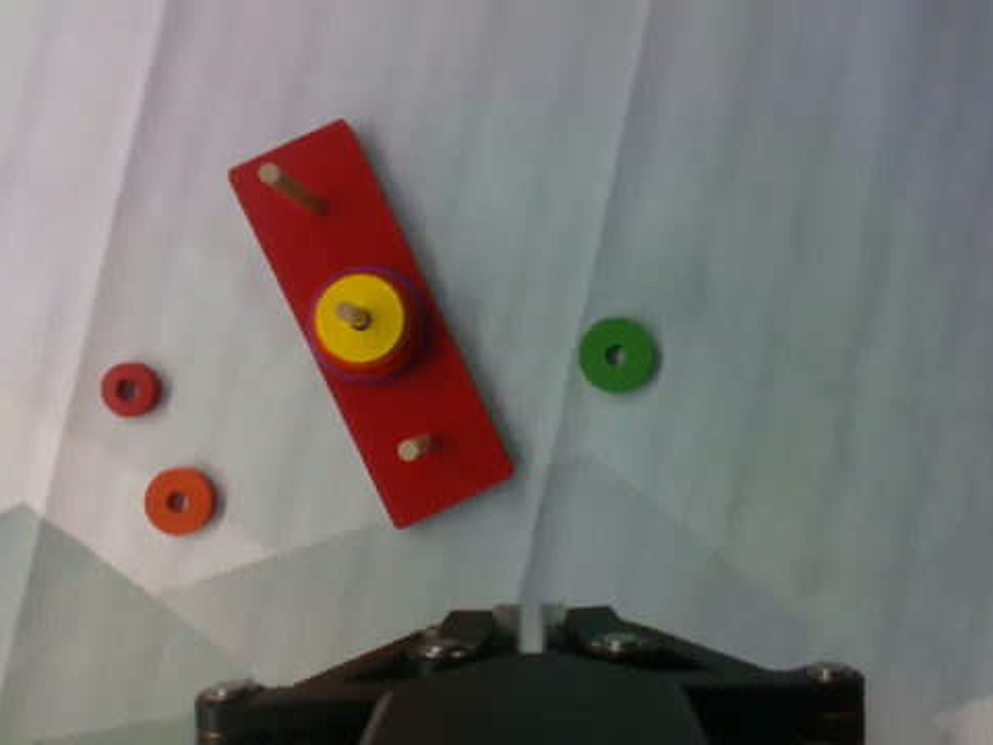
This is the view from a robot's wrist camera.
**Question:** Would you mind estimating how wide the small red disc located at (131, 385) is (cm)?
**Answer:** The width of the small red disc located at (131, 385) is 2.5 centimeters.

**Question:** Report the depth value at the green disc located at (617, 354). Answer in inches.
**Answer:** The green disc located at (617, 354) has a depth from the camera of 16.6 inches.

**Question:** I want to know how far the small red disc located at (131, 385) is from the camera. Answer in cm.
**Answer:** Relative to the camera, the small red disc located at (131, 385) sits at a depth of 42.3 centimeters.

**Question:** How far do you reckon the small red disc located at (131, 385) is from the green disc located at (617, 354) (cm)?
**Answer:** Going straight from the small red disc located at (131, 385) to the green disc located at (617, 354) covers 22.0 centimeters.

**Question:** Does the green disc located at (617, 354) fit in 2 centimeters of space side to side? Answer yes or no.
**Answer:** No

